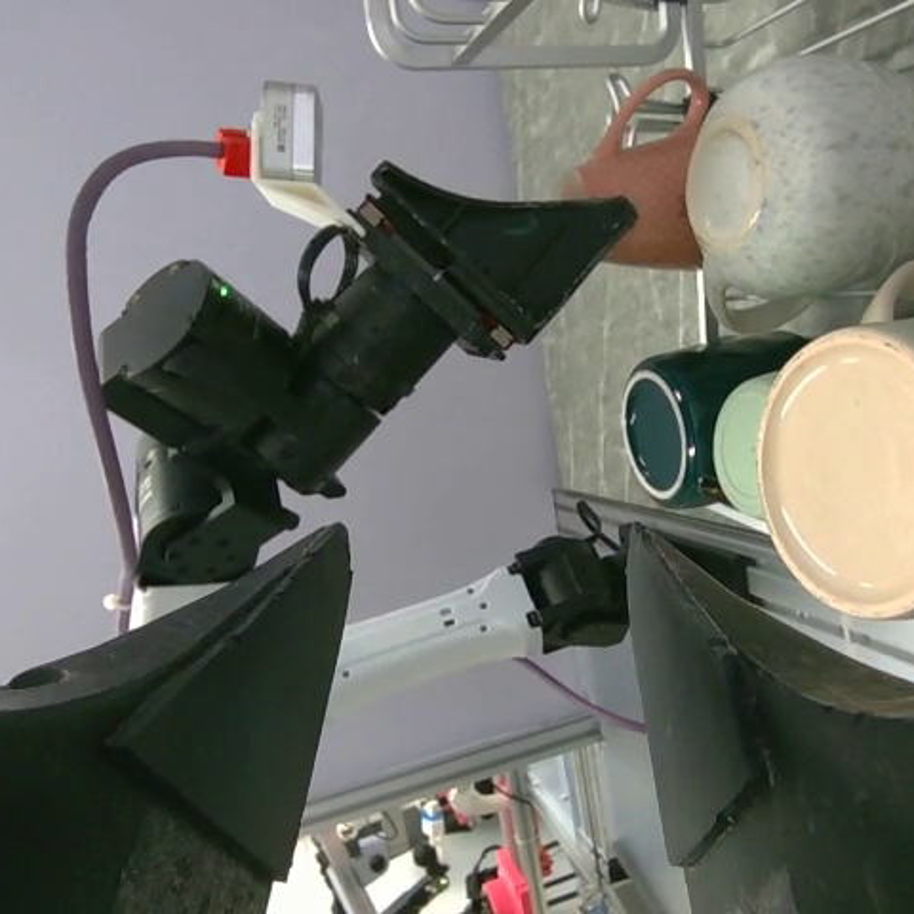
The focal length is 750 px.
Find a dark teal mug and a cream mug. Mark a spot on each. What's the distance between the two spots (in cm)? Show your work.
Dark teal mug: pixel (676, 391), depth ≈ 36.8 cm
Cream mug: pixel (825, 170), depth ≈ 26.1 cm
Difference in the image plane ≈ 7.5 cm
Depth difference = 36.8 − 26.1 = 10.7 cm
Straight-line distance = √(difference in the image plane² + depth difference²) = √(7.5² + 10.7²) = 13.1 cm
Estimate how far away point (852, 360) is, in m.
0.185
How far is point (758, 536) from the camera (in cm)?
54.7
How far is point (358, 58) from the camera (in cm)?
85.0
